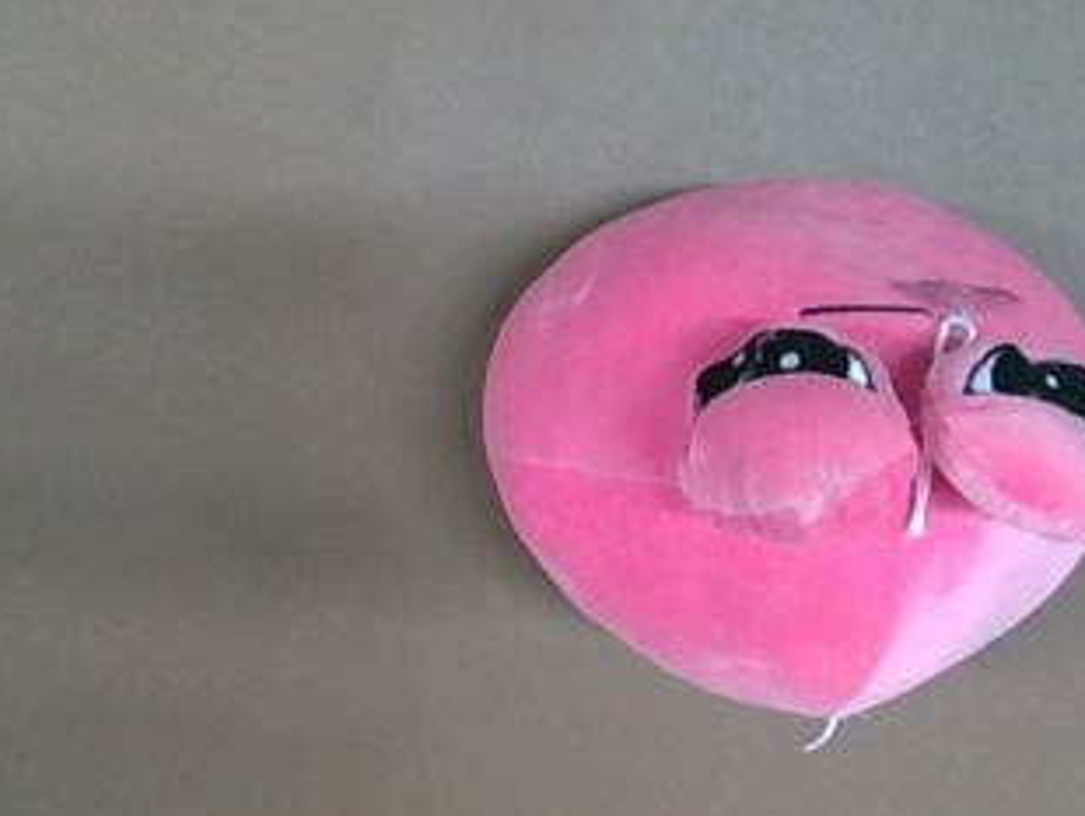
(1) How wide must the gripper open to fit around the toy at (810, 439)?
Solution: I'd put it at 16.1 centimeters.
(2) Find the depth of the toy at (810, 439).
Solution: It's about 28.2 centimeters away.
